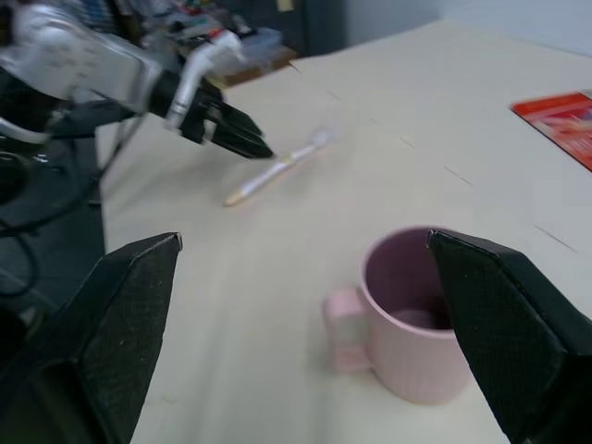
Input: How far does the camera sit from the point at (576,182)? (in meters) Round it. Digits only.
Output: 0.39
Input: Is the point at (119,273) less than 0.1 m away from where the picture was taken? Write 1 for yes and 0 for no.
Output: 1
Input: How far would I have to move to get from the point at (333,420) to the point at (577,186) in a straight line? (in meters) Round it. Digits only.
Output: 0.35
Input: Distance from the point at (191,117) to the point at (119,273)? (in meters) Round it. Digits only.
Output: 0.34
